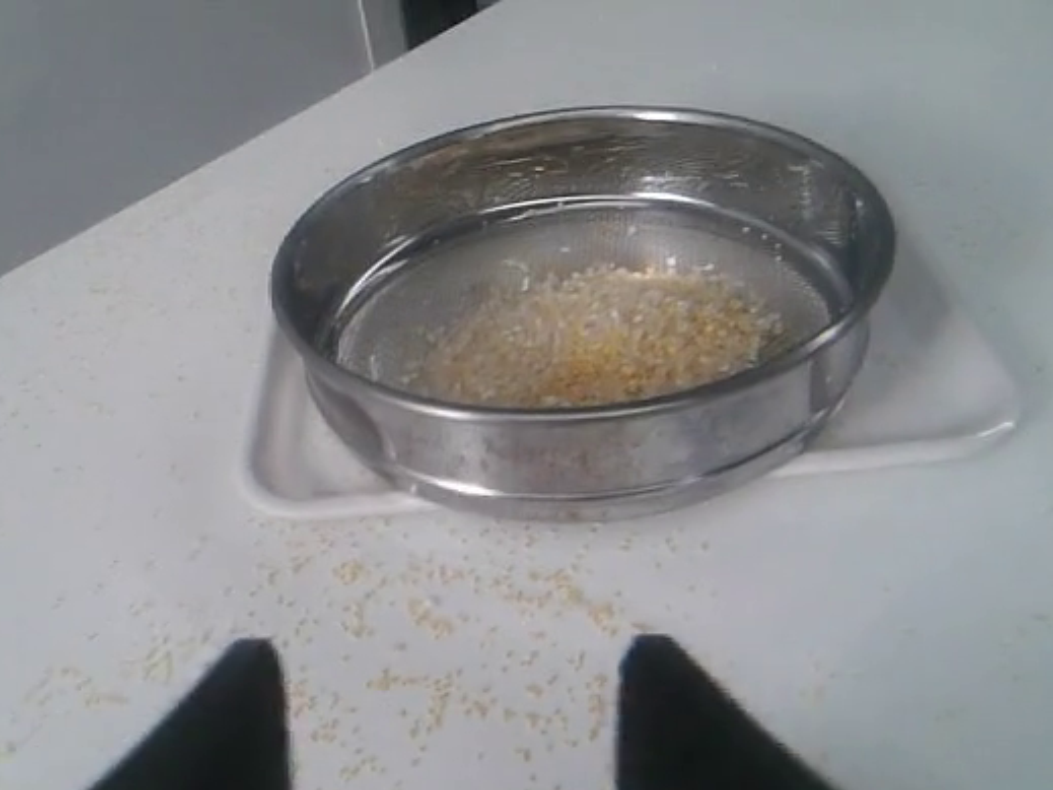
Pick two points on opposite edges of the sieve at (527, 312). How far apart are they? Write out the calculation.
Real span ≈ 18.1 cm
Endpoints: (276, 312), (865, 312)
Span in pixels = 865 − 276 = 589 px
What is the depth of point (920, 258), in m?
0.38
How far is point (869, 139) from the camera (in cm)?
46.8
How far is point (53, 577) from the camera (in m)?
0.33
